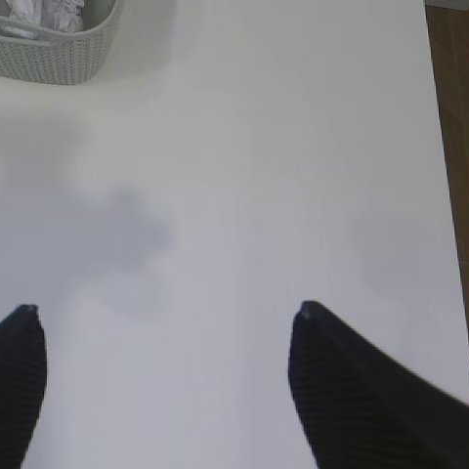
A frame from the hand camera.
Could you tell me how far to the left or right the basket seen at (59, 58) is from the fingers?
Left: 76 mm
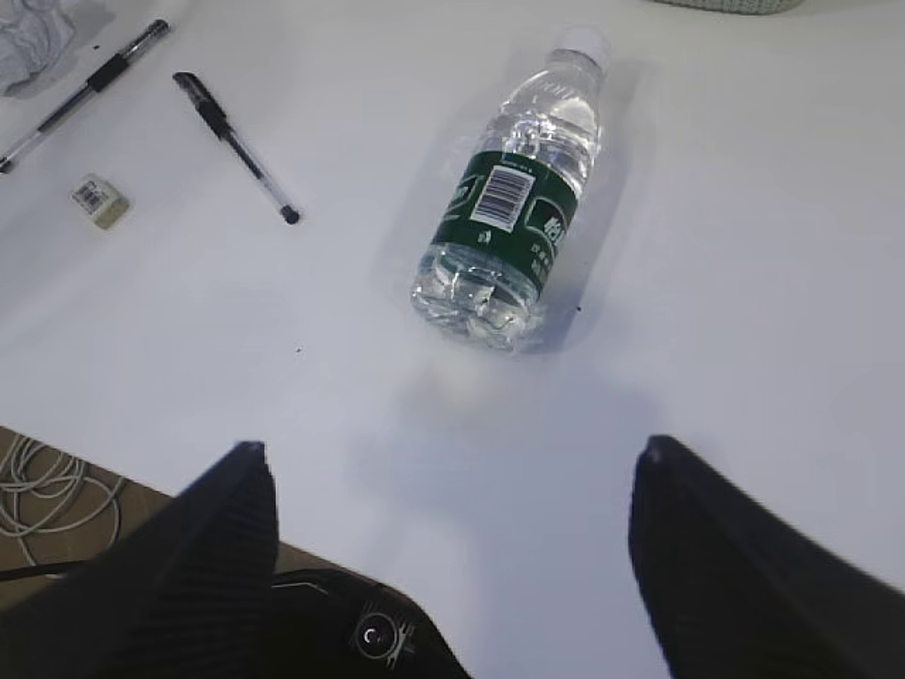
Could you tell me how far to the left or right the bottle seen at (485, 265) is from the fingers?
Right: 21 mm
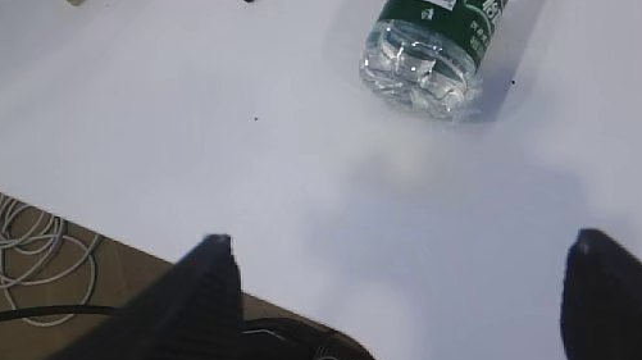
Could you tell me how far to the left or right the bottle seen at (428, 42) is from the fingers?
Right: 19 mm
